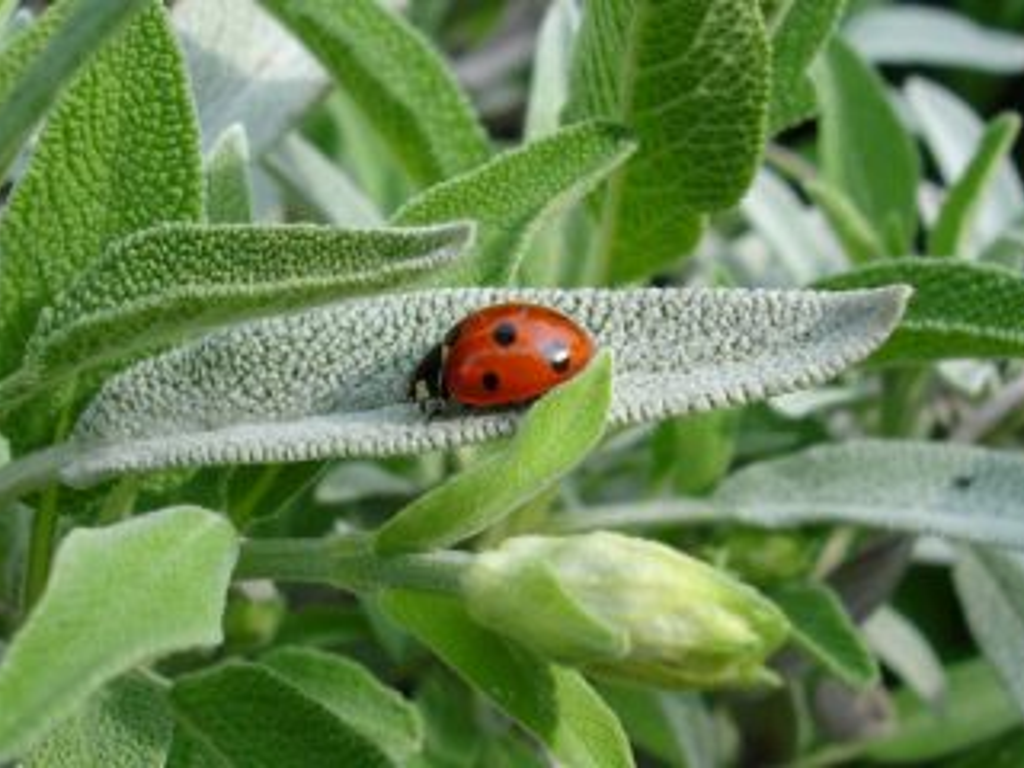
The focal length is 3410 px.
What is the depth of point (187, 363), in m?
0.124
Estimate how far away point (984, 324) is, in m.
0.134
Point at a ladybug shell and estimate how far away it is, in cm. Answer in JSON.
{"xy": [507, 356], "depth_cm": 12.0}
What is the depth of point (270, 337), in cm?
12.5
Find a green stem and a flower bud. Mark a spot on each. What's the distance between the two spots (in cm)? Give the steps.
Green stem: pixel (350, 564), depth ≈ 12.6 cm
Flower bud: pixel (625, 609), depth ≈ 12.1 cm
Difference across the image ≈ 1.0 cm
Depth difference = 12.6 - 12.1 = 0.5 cm
Distance = sqrt(difference across the image^2 + depth difference^2) = sqrt(1.0^2 + 0.5^2) = 1.1 cm
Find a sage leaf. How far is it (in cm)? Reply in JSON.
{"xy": [392, 334], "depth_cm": 12.5}
